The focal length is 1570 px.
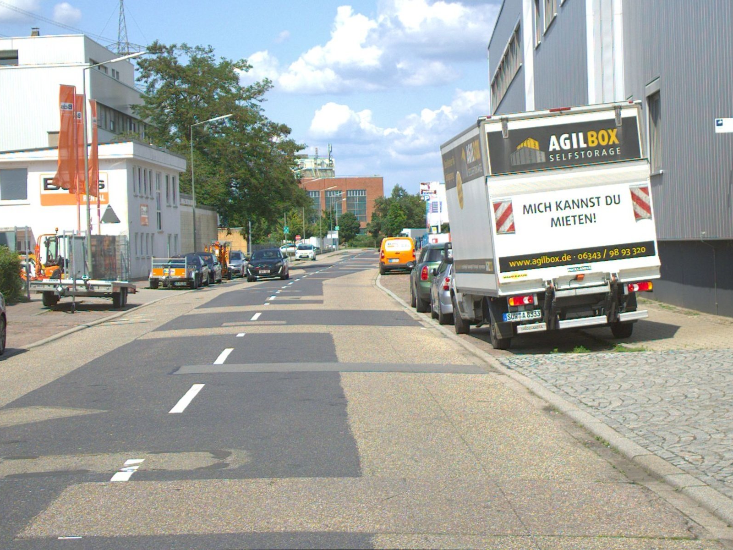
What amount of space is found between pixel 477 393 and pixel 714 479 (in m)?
6.21

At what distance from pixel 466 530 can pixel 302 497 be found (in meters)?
1.51

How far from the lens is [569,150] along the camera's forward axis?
21.3m

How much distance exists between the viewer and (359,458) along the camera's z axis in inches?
443

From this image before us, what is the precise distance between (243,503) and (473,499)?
138 cm

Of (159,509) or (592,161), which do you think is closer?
(159,509)

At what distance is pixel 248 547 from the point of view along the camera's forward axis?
7880 mm

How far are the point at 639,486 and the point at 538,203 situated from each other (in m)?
11.2

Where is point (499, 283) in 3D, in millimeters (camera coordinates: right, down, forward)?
(1893, 117, 22435)

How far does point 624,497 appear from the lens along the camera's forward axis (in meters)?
9.59

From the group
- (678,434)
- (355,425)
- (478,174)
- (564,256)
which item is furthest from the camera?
(478,174)

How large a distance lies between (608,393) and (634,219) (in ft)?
19.9

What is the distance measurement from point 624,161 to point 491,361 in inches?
129

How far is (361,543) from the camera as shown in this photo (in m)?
8.01

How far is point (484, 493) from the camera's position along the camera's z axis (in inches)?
380

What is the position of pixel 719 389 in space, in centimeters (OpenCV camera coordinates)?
(342, 110, 1527)

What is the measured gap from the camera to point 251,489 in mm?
9811

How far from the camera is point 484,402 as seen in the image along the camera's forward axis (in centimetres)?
1539

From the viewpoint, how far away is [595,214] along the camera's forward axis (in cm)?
2129

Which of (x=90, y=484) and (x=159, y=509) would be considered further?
(x=90, y=484)

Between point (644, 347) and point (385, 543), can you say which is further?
point (644, 347)

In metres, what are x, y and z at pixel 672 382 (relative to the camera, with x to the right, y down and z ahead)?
(3.13, 1.09, 16.06)

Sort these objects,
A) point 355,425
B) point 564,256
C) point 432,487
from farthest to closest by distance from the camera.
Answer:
point 564,256 > point 355,425 > point 432,487
